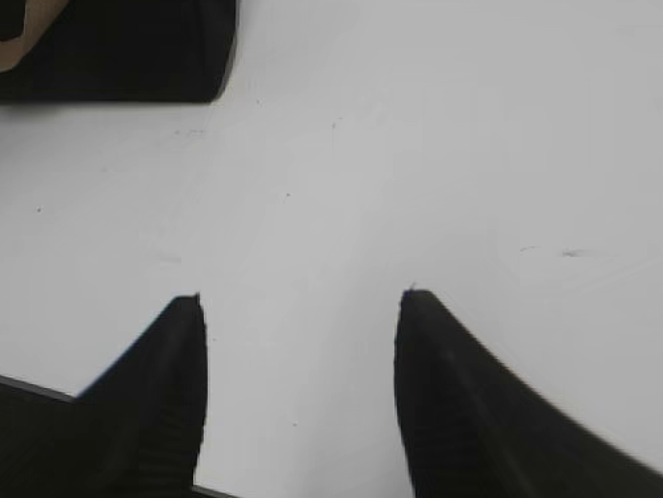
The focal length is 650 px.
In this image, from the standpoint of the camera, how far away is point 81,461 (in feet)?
0.230

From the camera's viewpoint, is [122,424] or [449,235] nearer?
[122,424]

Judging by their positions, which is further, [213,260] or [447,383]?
[213,260]

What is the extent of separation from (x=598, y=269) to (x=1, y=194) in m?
0.360

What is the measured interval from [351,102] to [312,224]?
0.343 feet

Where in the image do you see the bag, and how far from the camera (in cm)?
(135,9), 38.1 cm

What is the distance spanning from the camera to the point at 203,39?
39.8 centimetres

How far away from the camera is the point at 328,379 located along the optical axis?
34.2cm

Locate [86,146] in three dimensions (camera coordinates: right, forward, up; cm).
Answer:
(-16.0, 41.7, 6.7)

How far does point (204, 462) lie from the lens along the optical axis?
31.9 cm

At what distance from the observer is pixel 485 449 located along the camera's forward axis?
7.6cm

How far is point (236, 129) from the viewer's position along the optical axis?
1.408 feet

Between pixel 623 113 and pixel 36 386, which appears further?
pixel 623 113

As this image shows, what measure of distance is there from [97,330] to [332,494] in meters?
0.150

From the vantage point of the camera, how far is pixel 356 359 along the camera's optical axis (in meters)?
0.348

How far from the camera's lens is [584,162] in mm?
424

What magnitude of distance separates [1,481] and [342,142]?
375 mm

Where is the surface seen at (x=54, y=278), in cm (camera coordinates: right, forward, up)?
(-15.7, 36.6, -1.7)
